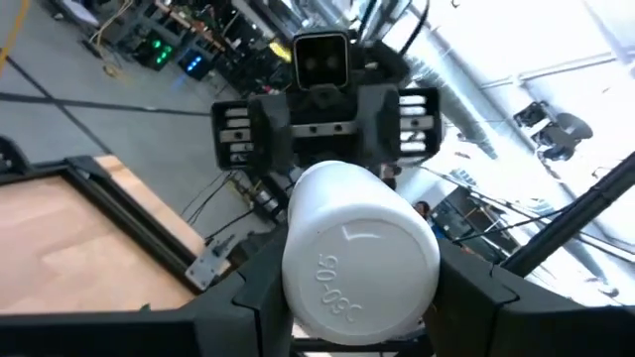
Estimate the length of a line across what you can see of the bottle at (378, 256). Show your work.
Physical size: about 3.8 cm
Edges: (286, 246), (438, 263)
Size in the image = sqrt((438 - 286)^2 + (263 - 246)^2) = 153 px
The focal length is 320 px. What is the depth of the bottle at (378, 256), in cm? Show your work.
Depth = focal length * physical size / size in the image = 320 * 3.8 / 153 = 7.9 cm
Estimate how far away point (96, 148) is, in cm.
222.7
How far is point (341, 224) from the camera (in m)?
0.076
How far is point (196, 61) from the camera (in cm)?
507.4
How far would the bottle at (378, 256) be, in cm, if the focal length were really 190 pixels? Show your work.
Depth = focal length * physical size / size in the image = 190 * 3.8 / 153 = 4.7 cm
